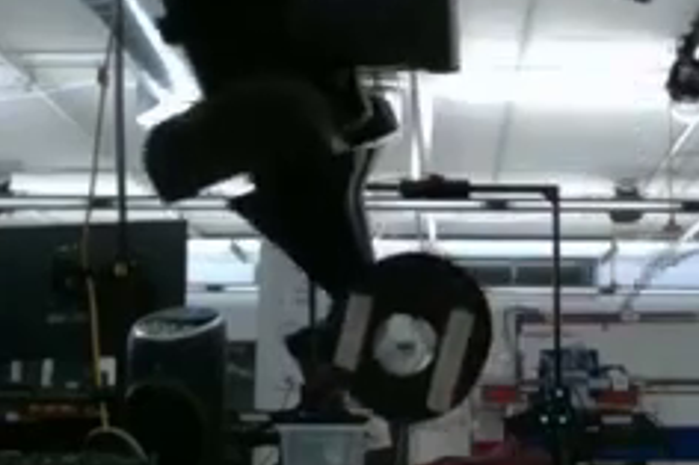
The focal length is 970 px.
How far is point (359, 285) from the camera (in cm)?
41.7
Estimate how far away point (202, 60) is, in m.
0.39
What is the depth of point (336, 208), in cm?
40.0
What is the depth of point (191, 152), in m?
0.33
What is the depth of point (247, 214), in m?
0.40
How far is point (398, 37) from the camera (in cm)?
37.6
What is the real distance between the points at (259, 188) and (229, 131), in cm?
6.1
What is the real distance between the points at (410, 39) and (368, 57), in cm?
1.8
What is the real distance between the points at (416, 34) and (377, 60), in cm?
1.8
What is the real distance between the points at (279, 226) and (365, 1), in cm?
9.6
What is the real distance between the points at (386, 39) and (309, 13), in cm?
3.1
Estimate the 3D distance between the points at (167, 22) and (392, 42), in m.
0.09
